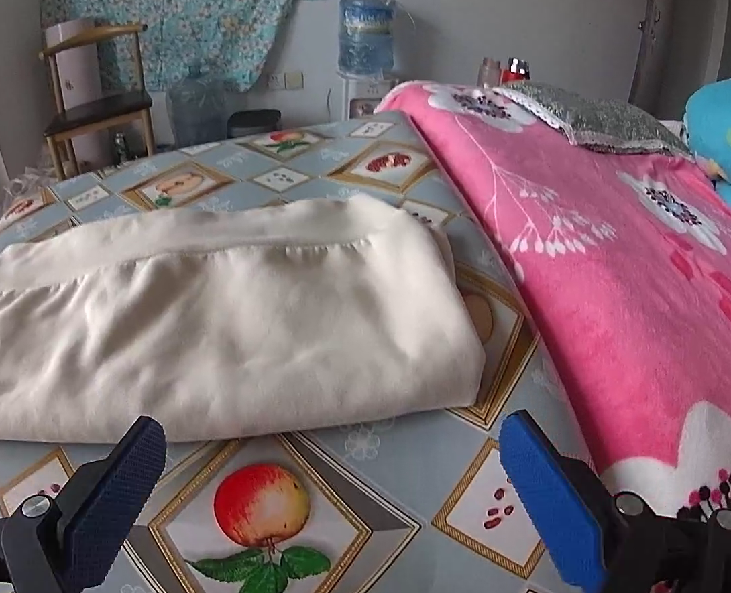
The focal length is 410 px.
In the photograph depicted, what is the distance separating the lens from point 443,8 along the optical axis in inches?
64.08

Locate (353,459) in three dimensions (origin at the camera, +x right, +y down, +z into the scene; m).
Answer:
(-0.006, 0.098, 0.235)

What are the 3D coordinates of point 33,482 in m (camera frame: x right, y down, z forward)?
(-0.216, 0.123, 0.185)

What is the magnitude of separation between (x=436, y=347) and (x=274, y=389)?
0.10 meters

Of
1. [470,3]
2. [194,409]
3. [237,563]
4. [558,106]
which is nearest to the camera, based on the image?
[237,563]

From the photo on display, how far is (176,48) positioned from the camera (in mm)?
1502

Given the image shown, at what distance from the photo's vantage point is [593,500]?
70mm

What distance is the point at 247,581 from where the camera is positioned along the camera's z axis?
0.559ft

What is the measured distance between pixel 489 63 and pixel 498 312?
1.05 metres

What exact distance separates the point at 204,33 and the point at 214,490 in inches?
76.69

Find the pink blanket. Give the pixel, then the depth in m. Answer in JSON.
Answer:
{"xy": [670, 299], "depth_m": 0.329}

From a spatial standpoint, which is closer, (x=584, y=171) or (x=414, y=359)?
(x=414, y=359)

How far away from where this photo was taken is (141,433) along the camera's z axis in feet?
0.30

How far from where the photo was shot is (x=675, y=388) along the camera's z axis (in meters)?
0.24

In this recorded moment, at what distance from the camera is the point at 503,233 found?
1.405 feet

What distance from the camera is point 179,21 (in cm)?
142.1

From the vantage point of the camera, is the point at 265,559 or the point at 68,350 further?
the point at 68,350

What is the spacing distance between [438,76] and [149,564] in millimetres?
2158
